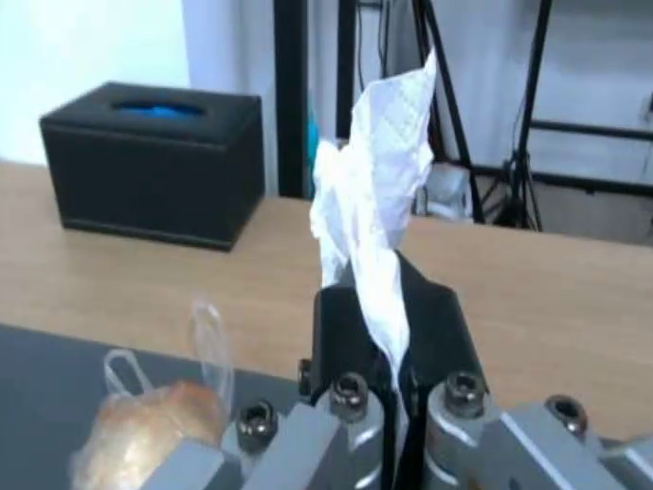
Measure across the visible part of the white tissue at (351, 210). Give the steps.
True span ≈ 2.8 cm
Opposite edges: (312, 206), (408, 218)
Span in the image = sqrt((408 - 312)^2 + (218 - 206)^2) = 97 px
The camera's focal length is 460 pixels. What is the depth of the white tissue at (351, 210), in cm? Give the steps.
Distance = focal length * true span / span in the image = 460 * 2.8 / 97 = 13.3 cm
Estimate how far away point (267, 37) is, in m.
0.760
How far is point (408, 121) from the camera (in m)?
0.128
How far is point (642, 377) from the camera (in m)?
0.375
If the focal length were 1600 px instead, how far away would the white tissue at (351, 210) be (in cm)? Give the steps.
Distance = focal length * true span / span in the image = 1600 * 2.8 / 97 = 46.2 cm
